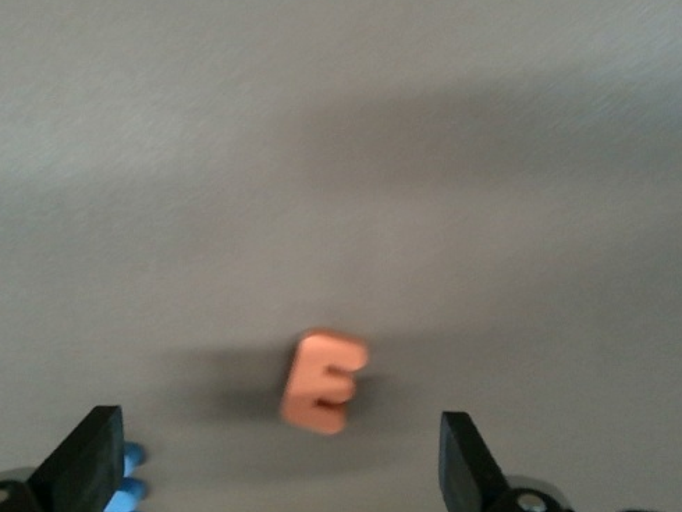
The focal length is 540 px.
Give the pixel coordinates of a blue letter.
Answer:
[117,501]

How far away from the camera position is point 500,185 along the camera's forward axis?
6.74 inches

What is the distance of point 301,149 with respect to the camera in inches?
6.68

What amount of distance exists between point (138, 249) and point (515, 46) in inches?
5.36

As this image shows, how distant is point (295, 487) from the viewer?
19.6 centimetres

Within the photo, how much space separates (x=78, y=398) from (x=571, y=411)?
17.1 cm

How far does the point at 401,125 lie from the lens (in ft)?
0.550

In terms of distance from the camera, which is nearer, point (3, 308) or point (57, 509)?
point (57, 509)

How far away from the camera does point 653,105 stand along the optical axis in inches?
6.50

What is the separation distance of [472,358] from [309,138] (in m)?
0.090

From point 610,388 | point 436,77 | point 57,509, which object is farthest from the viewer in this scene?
point 610,388

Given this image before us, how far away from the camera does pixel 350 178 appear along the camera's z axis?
17.1cm

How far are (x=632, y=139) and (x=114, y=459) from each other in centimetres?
17.7

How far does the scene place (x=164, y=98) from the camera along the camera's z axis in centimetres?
16.7

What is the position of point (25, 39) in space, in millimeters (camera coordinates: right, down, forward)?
(-101, -69, 163)

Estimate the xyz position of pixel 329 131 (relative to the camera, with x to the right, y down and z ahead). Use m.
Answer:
(-0.004, -0.039, 0.168)

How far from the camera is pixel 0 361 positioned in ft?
0.615

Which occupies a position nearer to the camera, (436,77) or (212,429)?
(436,77)
